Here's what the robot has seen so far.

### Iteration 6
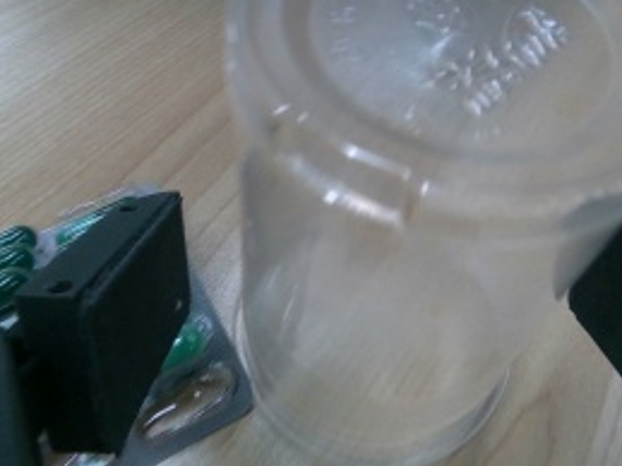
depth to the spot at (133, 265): 8.0 cm
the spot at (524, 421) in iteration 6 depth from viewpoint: 12.2 cm
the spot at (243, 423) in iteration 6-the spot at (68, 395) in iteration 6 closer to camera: The spot at (68, 395) in iteration 6

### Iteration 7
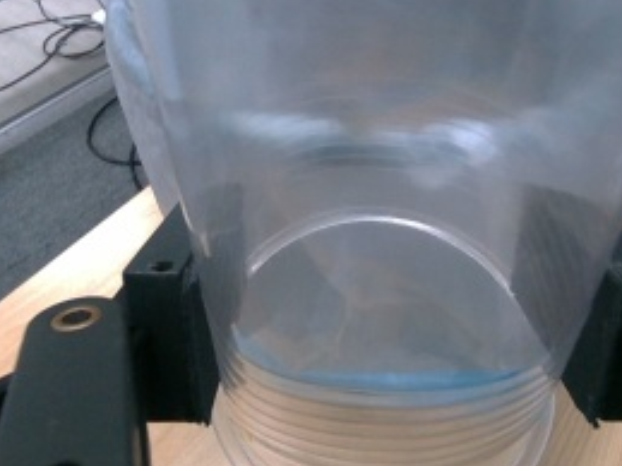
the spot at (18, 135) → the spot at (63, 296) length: 139.0 cm
